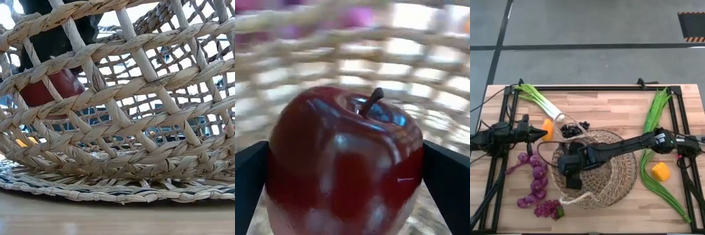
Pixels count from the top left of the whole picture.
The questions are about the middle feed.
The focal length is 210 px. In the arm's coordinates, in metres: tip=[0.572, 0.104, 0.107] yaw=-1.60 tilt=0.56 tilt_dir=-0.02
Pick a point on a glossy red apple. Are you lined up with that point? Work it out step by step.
Glossy red apple: pixel (345, 160)
Spot straight below the gripper: (349, 153)
Offset right in the picture ≈ -0.004 m
Offset up in the picture ≈ -0.003 m
Picture right, in the arm's axes = (cos(yaw), sin(yaw)) = (cos(-1.60), sin(-1.60)) = (-0.029, -1.000)
Picture up, in the arm's axes = (-sin(yaw), cos(yaw)) = (1.000, -0.029)
Move = offset right × picture right + offset up × picture up = -0.004 × (-0.029, -1.000) + (-0.003) × (1.000, -0.029) = (-0.003, 0.004) m
Goal = tip + move = (0.572, 0.104) + (-0.003, 0.004) = (0.569, 0.108) m
Length of the move = √((-0.003)² + 0.004²) = 0.005 m
Lined up (within 0.02 m)? 0.005 < 0.02, so yes
